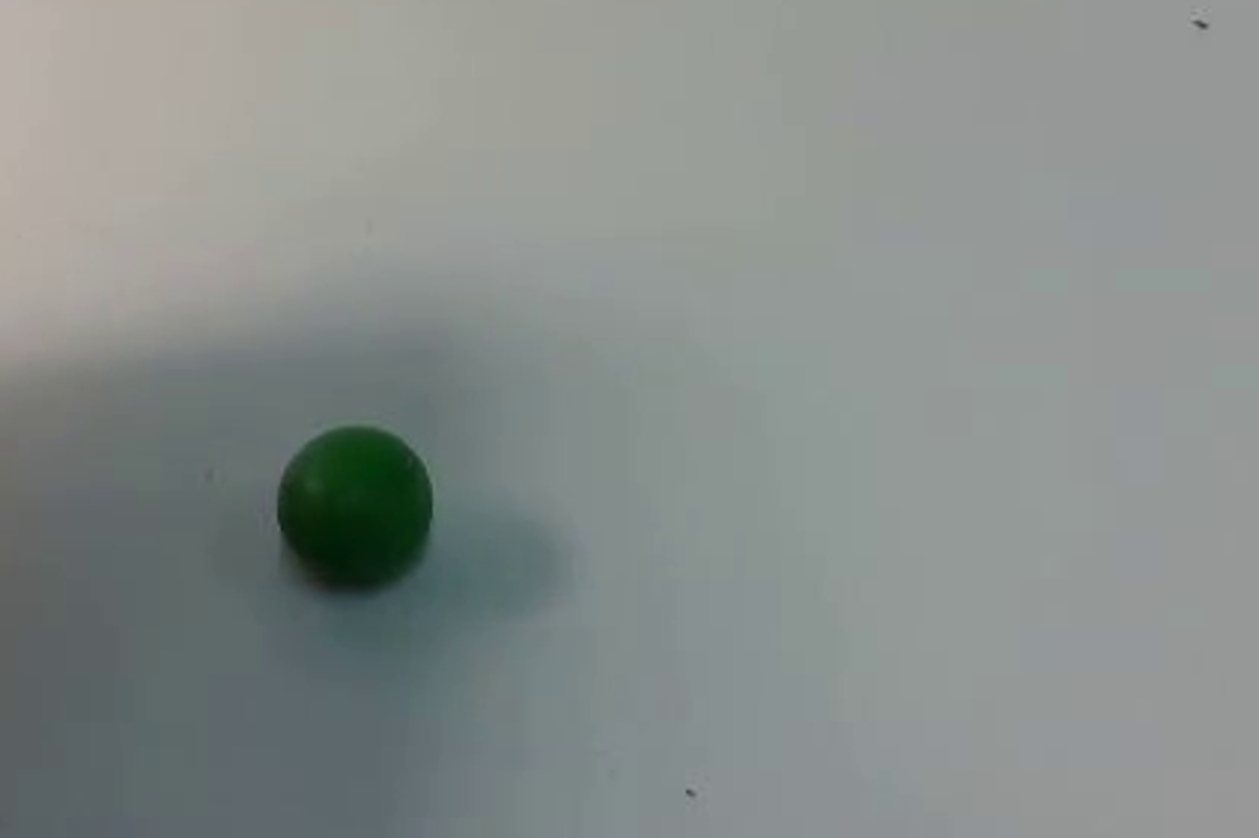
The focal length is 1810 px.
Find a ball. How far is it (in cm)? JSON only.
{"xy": [356, 502], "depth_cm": 50.0}
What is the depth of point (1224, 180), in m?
0.595
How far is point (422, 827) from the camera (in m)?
0.471
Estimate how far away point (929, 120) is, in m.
0.633
